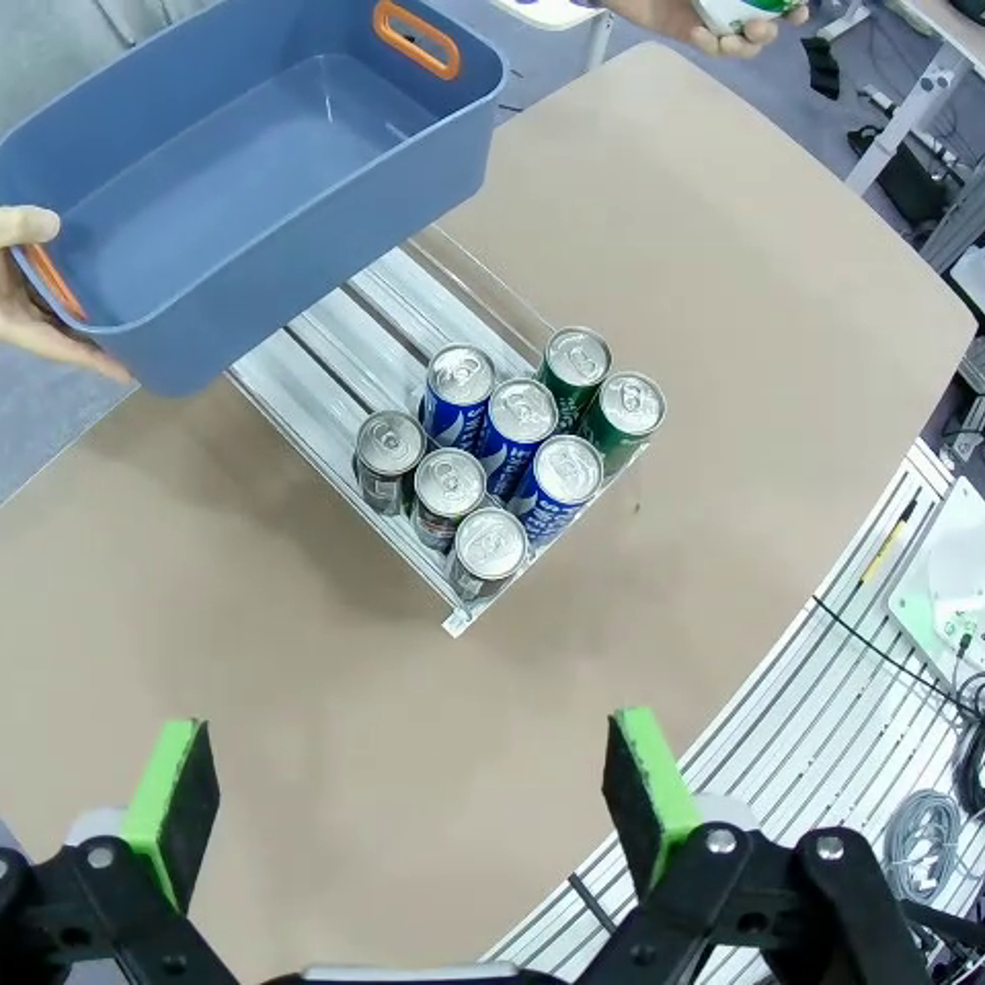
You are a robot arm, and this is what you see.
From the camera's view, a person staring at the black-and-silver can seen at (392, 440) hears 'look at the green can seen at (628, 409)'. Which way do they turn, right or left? right
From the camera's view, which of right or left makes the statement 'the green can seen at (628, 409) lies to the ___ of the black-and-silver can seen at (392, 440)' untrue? left
